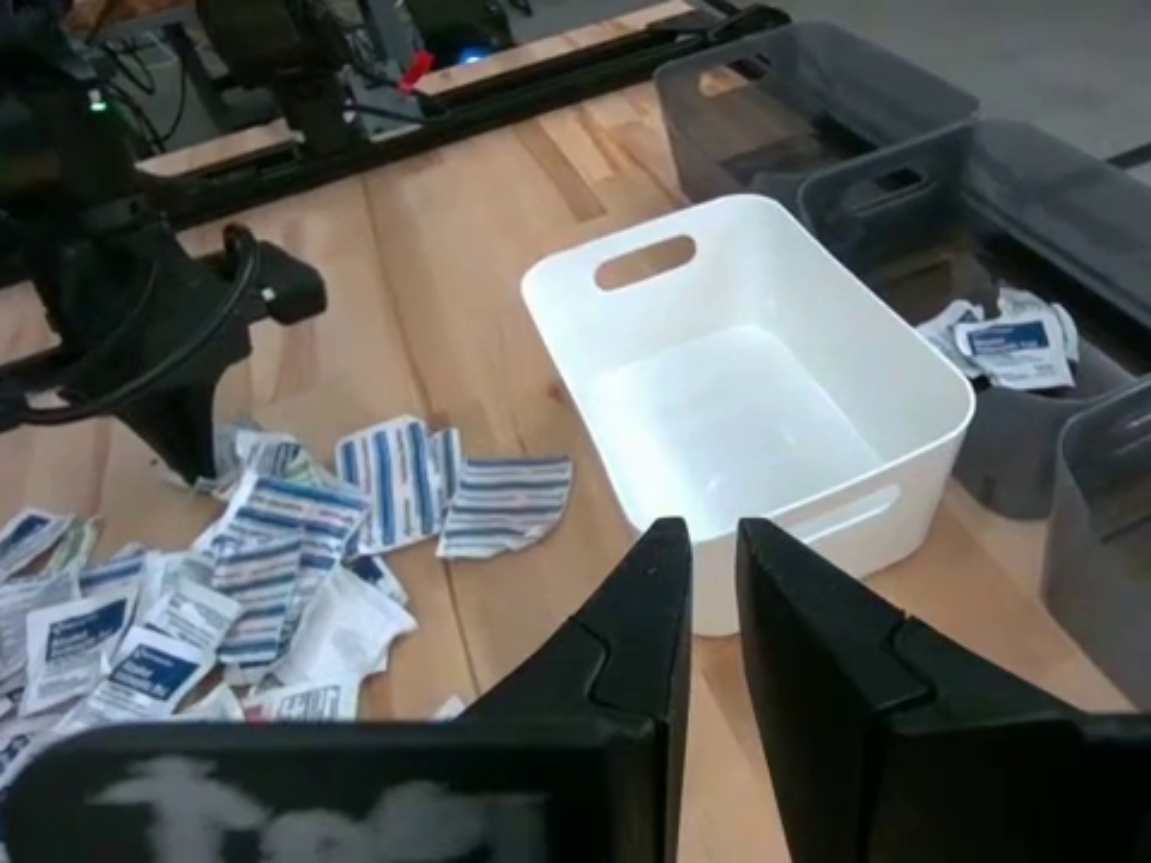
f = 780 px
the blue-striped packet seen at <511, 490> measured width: 5.8 centimeters.
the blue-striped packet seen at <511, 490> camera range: 39.1 centimeters.
